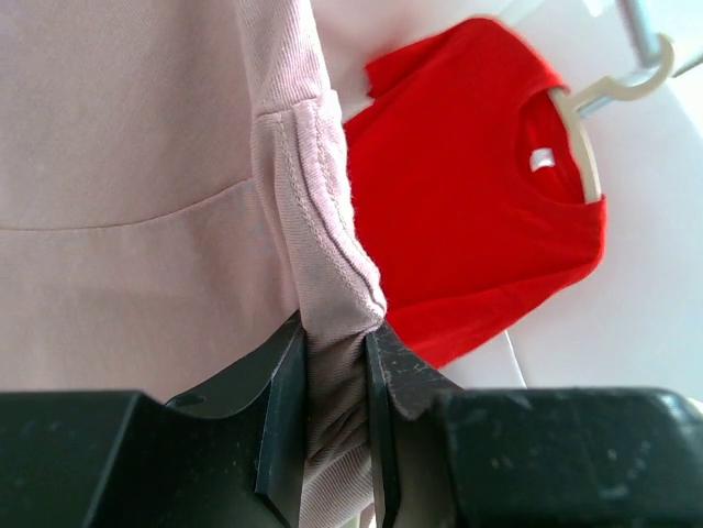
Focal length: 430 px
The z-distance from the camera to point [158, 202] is 17.7 cm.
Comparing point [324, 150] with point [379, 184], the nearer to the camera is point [324, 150].
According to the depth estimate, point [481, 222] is 60.0 cm from the camera.
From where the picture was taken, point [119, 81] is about 17.1 cm away.
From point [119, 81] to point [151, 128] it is 2.2 cm.
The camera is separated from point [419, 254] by 65.6 cm.
